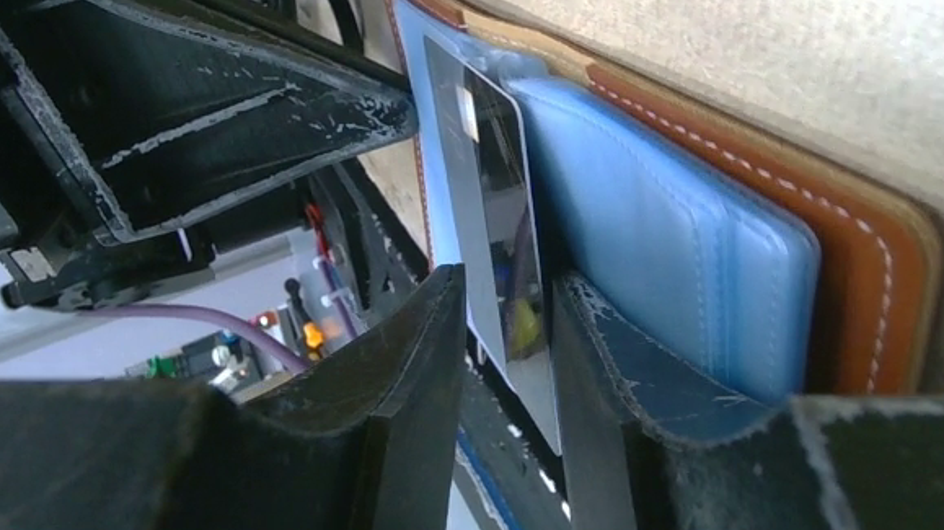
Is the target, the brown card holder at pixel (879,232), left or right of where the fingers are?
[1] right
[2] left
1
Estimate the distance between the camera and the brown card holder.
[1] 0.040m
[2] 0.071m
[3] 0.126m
2
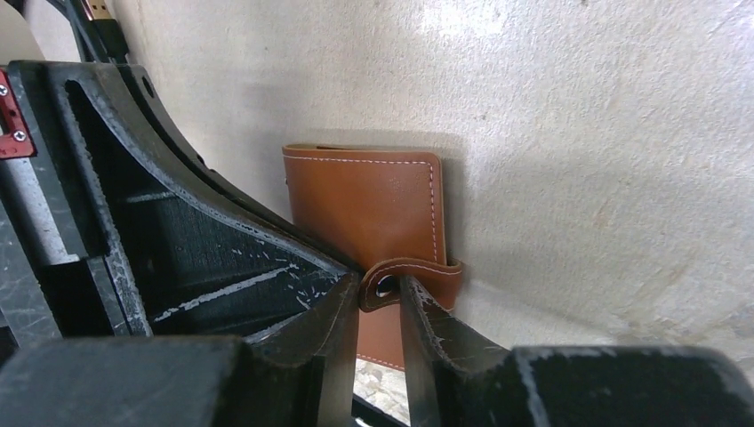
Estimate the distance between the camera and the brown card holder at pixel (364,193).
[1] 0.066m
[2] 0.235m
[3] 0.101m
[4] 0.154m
4
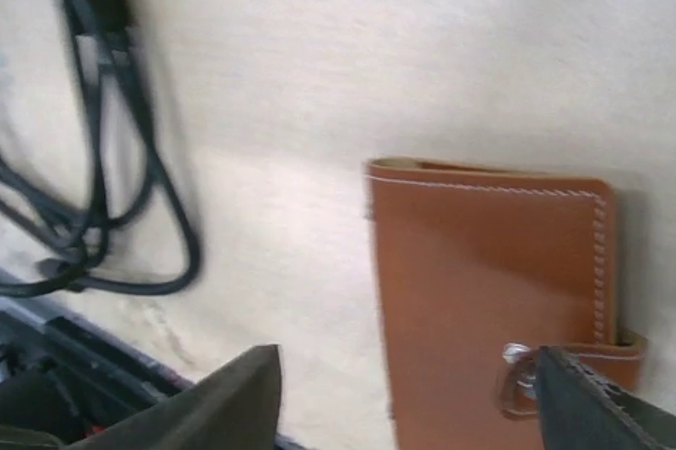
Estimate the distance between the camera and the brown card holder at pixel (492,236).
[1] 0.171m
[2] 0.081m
1
